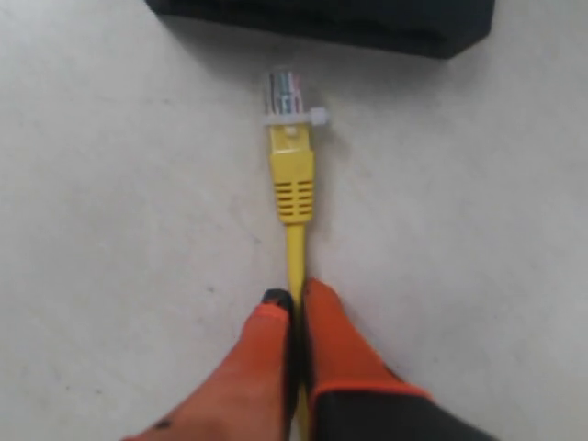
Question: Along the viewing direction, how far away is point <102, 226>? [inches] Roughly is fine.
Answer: 5 inches

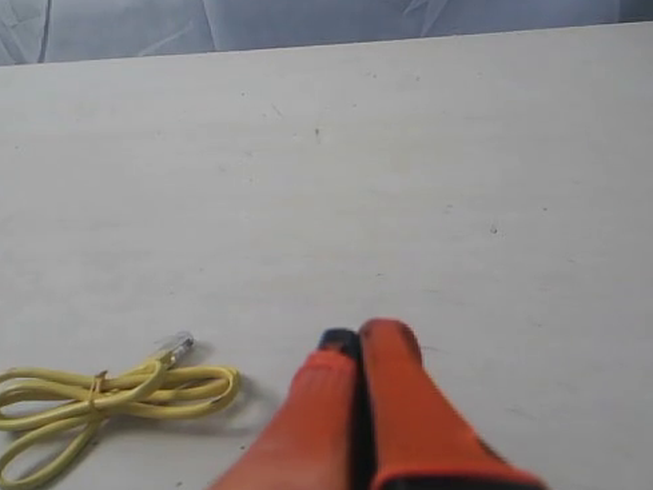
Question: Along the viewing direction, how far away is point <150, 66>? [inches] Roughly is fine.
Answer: 26 inches

